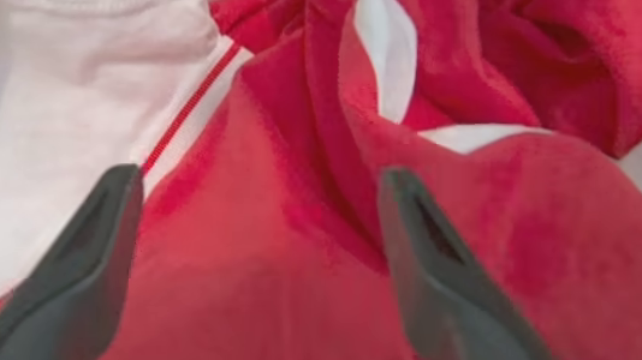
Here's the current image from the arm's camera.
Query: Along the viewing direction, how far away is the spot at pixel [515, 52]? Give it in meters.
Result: 0.176 m
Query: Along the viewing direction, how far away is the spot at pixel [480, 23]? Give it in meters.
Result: 0.180 m
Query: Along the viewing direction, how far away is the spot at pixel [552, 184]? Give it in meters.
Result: 0.143 m
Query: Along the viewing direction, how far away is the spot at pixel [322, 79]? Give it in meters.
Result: 0.165 m
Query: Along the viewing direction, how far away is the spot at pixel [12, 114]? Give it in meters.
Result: 0.182 m
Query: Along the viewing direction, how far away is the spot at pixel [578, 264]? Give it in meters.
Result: 0.138 m
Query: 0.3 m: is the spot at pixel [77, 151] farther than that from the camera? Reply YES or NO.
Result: NO
